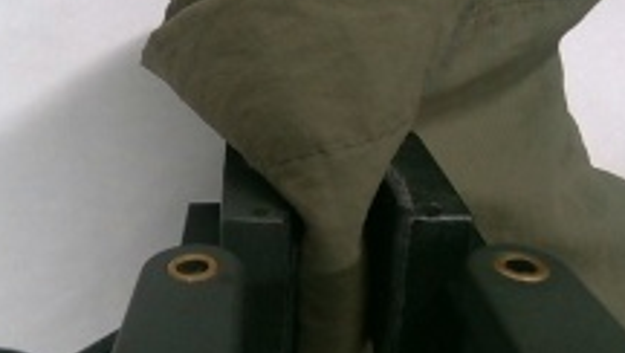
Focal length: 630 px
What is the depth value of the surface at (209, 296)? The surface at (209, 296) sits 0.068 meters from the camera.
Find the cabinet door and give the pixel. This photo doesn't show any cabinet door.
How far from the camera would you say the surface at (47, 79) is? The depth of the surface at (47, 79) is 0.161 meters.
Point to the cloth, then give the depth in m. (331, 44), 0.084 meters
